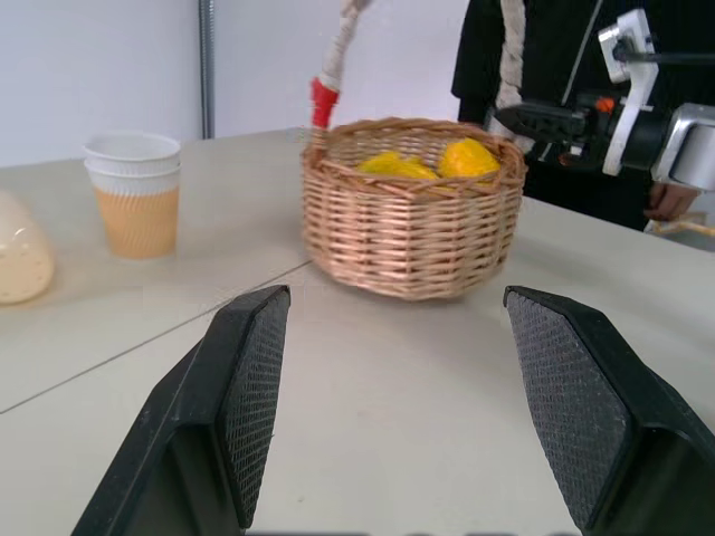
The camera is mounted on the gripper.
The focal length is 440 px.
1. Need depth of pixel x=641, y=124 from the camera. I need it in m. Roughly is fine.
Roughly 0.32 metres.
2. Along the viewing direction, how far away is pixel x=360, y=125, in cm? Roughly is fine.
Roughly 44 centimetres.
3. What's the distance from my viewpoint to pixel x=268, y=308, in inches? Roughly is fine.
Roughly 3 inches.
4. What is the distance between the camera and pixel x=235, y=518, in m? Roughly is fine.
Roughly 0.07 metres.
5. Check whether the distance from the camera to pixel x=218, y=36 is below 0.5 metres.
No.
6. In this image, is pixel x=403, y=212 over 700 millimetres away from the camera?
No.
